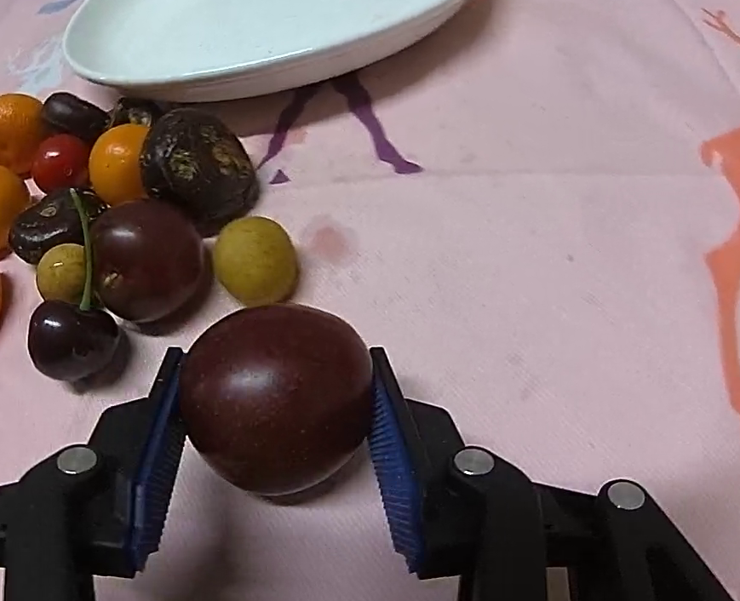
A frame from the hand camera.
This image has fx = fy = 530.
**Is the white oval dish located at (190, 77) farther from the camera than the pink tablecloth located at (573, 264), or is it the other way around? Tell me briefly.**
It would be the white oval dish.

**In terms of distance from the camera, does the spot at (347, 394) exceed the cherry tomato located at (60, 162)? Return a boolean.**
false

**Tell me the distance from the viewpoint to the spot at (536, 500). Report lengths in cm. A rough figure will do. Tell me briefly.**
Around 8cm.

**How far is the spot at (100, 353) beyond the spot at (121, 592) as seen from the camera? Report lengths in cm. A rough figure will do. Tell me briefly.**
Around 3cm deeper.

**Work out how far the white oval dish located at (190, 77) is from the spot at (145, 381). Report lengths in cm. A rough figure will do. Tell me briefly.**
12cm

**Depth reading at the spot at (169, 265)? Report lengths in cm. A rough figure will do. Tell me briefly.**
The depth is 15cm.

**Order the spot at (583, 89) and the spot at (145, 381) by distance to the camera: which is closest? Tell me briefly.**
The spot at (145, 381) is closer to the camera.

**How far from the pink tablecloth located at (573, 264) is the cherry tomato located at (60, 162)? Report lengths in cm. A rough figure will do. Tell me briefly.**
I get 21cm.

